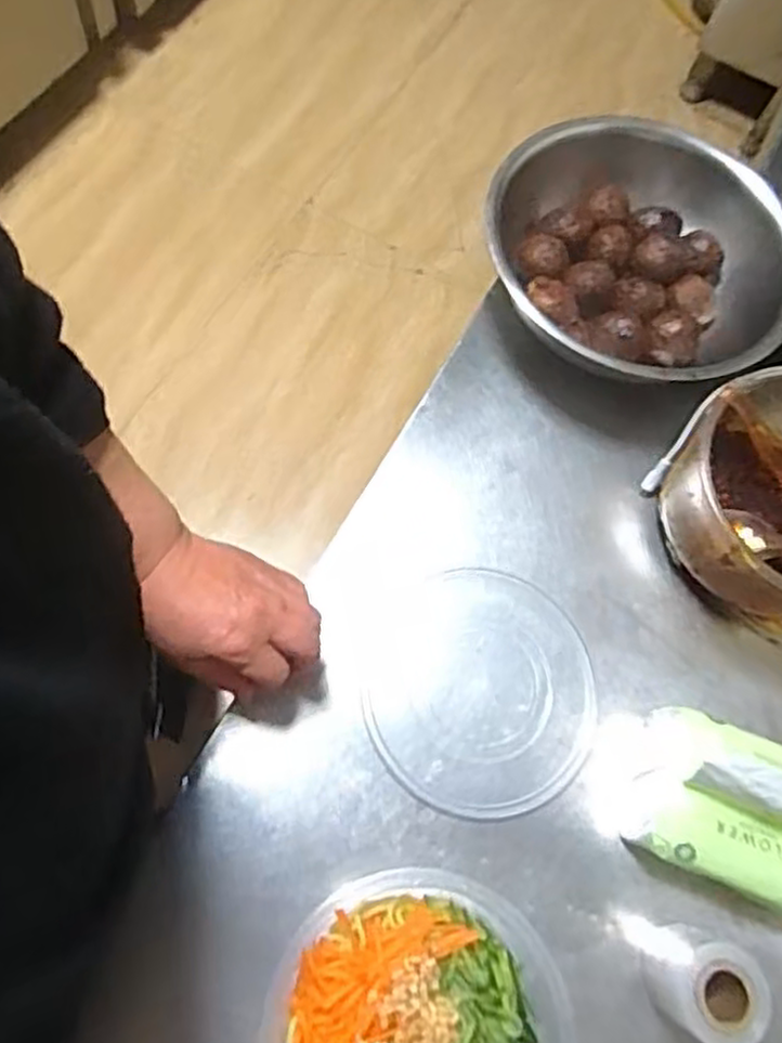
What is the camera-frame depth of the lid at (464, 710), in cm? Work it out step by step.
Edges: (478, 567), (478, 821)
Actual size across the line of sight: about 18.2 cm
Size in pixels = 821 - 567 = 254 px
Focal length: about 790 px
Distance = focal length * actual size / size in pixels = 790 * 18.2 / 254 = 56.6 cm
